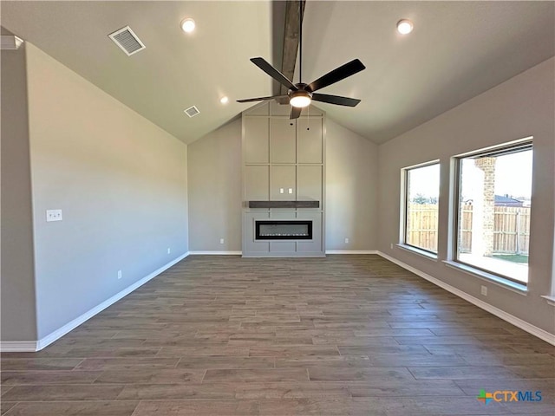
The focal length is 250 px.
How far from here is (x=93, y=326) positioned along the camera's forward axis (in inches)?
110

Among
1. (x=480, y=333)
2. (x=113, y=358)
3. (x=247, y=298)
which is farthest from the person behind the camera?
(x=247, y=298)

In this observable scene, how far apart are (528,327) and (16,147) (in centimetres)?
531

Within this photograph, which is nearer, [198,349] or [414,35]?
[198,349]

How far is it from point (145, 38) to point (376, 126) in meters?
4.60

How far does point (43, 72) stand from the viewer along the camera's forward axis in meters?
2.39

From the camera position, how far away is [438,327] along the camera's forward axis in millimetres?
2760

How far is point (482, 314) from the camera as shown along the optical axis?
10.0 ft

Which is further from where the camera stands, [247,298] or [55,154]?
[247,298]

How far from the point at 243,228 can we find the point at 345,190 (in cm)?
284

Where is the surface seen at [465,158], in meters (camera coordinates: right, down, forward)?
(2.84, -0.76, 3.82)

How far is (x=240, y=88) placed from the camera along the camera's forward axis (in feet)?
14.9

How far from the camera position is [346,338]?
8.35 feet

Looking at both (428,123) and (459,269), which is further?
(428,123)

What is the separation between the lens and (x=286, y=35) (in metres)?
3.38

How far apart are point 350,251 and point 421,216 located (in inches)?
81.9

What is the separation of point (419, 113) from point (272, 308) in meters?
3.99

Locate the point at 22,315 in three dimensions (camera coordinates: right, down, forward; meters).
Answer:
(-2.36, 1.00, 2.33)

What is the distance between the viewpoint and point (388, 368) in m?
2.09

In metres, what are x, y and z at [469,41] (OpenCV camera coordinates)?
(2.02, -1.75, 2.65)

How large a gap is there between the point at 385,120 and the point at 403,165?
41.2 inches

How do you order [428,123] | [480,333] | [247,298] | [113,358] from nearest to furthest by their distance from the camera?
[113,358] < [480,333] < [247,298] < [428,123]

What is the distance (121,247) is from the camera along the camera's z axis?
366cm
